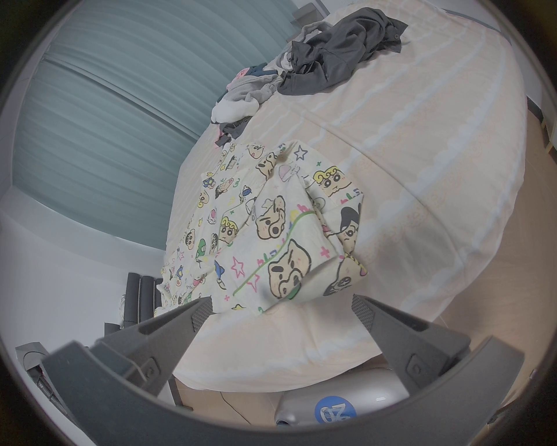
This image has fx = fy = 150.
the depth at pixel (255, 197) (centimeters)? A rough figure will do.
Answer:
24 centimeters.
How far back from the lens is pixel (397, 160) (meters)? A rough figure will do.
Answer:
0.12 meters.
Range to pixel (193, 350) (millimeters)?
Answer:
214 millimeters.
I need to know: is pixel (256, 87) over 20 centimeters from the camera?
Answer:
Yes.
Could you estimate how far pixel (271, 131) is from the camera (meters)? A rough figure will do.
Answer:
0.30 meters.
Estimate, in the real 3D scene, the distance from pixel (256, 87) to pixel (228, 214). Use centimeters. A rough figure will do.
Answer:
46 centimeters.
